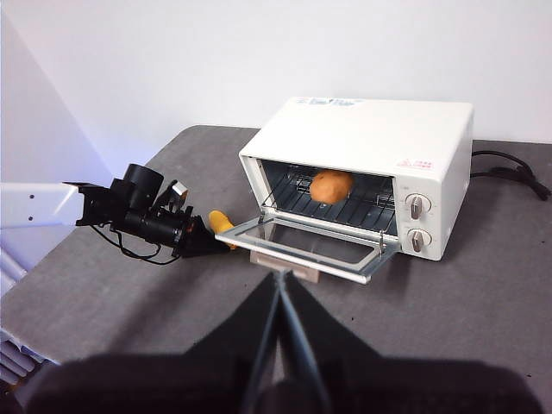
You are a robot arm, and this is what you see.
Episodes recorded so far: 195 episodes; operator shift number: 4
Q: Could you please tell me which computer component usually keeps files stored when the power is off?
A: The storage drive (SSD or hard disk)
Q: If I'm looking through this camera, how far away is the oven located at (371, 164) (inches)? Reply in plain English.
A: 23.2 inches or so.
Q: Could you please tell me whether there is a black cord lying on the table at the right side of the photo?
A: Yes, there is.
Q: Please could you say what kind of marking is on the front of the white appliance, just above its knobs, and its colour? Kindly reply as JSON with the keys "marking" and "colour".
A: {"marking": "small printed text", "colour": "red"}
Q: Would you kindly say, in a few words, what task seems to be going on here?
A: Putting food in a toaster oven
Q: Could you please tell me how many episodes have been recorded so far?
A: 195 episodes
